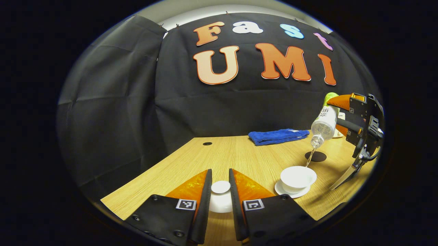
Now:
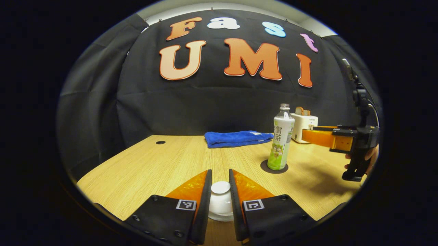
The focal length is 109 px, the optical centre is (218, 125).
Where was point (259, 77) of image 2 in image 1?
[292, 79]
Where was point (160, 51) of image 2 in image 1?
[194, 56]
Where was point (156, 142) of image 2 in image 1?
[203, 144]
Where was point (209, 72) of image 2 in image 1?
[247, 76]
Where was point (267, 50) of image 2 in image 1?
[293, 53]
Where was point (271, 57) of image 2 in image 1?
[298, 59]
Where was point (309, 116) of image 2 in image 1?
[339, 112]
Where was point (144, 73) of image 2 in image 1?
[181, 78]
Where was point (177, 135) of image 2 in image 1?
[220, 136]
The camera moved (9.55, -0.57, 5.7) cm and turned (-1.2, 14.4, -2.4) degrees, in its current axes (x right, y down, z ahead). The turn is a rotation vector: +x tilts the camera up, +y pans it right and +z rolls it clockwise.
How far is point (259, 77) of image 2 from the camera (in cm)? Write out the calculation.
Match in image 1: (292, 79)
Lens distortion: too large to triangulate
Depth ≈ 56.9 cm
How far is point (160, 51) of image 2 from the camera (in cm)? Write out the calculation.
Match in image 1: (194, 56)
Lens distortion: too large to triangulate
Depth ≈ 51.0 cm
